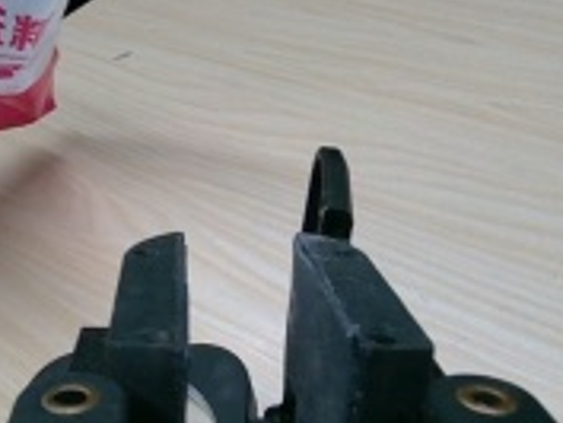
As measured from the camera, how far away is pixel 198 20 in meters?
0.55

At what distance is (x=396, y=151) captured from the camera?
1.298ft

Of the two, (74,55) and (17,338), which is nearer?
(17,338)

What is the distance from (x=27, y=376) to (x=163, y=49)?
294 mm

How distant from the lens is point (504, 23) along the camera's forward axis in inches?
18.66

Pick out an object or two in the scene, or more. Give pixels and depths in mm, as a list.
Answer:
- lid (329,192): 120 mm

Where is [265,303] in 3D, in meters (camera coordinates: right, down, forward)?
(-0.008, 0.044, 0.327)

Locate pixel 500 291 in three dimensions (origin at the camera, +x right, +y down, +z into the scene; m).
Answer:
(0.094, 0.035, 0.315)

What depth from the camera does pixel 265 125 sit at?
0.43 meters

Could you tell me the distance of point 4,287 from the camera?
0.36 m

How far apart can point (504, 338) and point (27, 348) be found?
0.718 feet

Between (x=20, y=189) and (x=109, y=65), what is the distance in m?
0.14

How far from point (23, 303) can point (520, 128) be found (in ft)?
0.92

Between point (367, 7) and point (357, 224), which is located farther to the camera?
point (367, 7)

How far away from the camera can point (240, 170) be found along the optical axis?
40.4 centimetres

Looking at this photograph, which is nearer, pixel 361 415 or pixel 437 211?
pixel 361 415

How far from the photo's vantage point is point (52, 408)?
0.06 meters

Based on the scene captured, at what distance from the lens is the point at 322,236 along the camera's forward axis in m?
0.11
